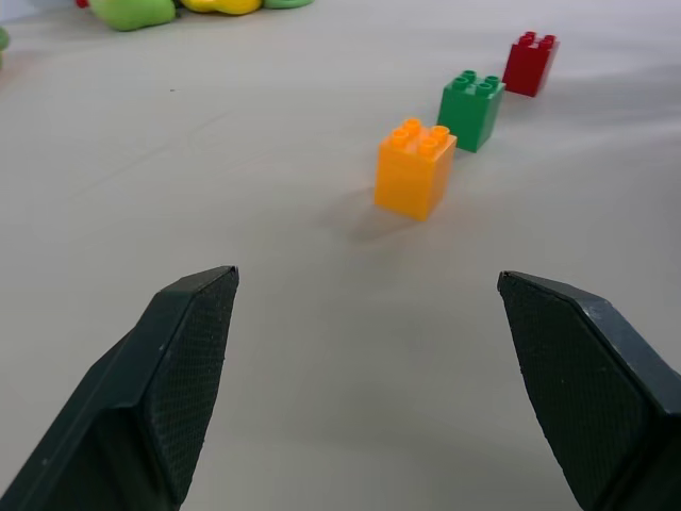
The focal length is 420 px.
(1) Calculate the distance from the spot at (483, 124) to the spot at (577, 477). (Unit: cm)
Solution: 24.1 cm.
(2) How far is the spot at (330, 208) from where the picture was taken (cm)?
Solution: 23.7 cm.
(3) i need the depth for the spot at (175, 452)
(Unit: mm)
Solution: 64 mm.
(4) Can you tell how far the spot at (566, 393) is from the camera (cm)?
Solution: 7.2 cm.
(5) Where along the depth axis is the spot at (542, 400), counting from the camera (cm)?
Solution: 7.9 cm.
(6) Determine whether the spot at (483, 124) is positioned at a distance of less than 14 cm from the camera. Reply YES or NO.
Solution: NO.
